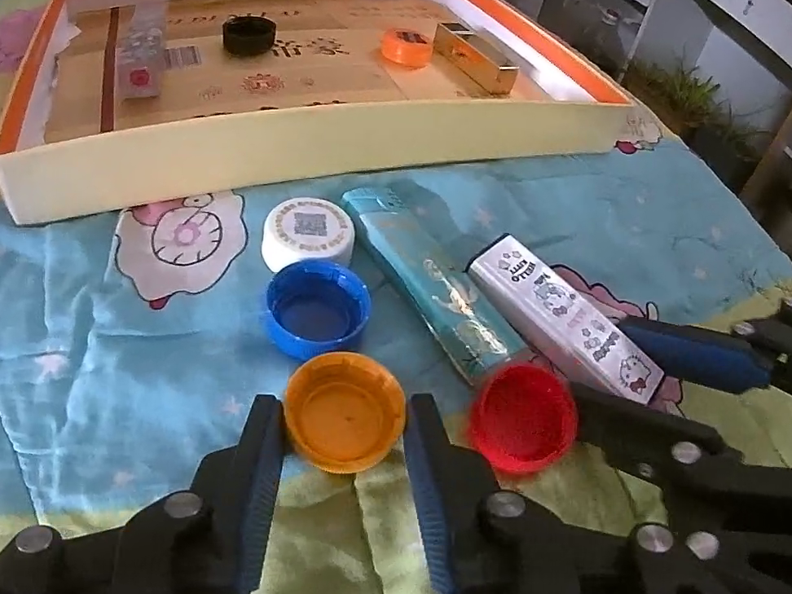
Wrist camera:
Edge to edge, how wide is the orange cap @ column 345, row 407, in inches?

1.2in.

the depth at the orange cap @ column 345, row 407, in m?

0.123m.

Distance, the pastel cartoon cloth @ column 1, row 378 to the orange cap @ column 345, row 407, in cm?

10.2cm.

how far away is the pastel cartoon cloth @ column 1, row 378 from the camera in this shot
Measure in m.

0.121m.

